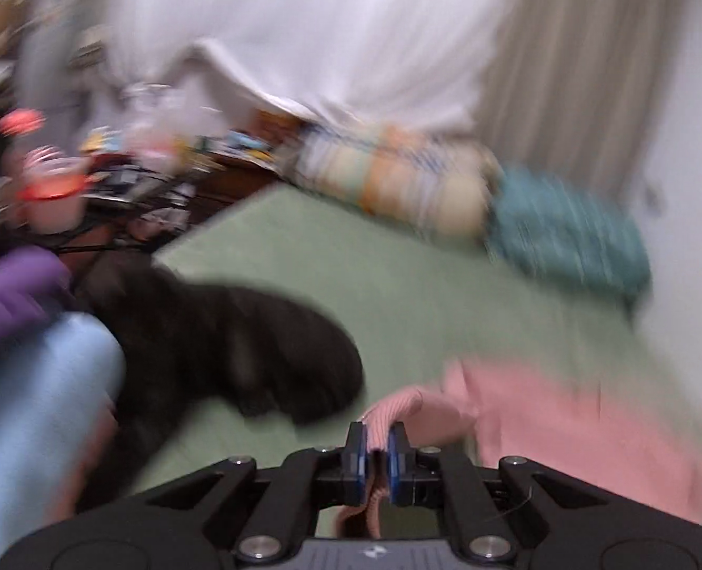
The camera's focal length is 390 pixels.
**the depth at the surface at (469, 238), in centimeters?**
125.0cm

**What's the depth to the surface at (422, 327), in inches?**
25.8in

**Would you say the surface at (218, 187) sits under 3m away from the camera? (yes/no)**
yes

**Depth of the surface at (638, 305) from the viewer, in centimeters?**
123.5cm

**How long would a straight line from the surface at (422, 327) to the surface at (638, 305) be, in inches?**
45.5in

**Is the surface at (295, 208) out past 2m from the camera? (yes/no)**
no

